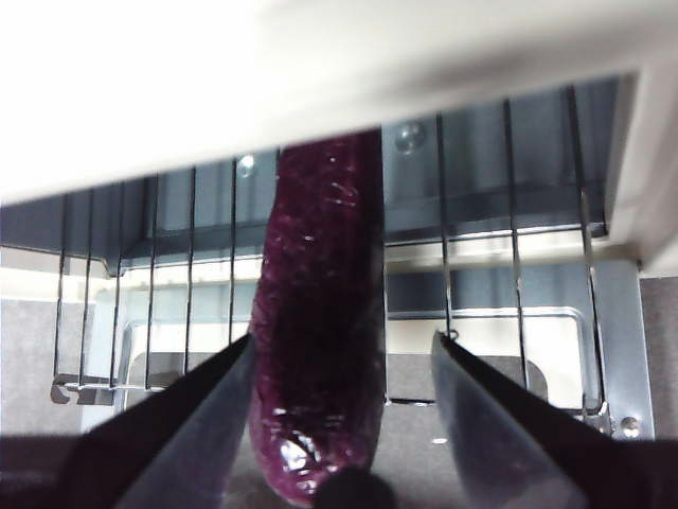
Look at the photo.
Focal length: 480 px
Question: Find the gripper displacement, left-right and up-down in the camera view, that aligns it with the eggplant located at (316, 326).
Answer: The end effector points straight at the eggplant located at (316, 326) after shifting 8 mm left and 8 mm up.

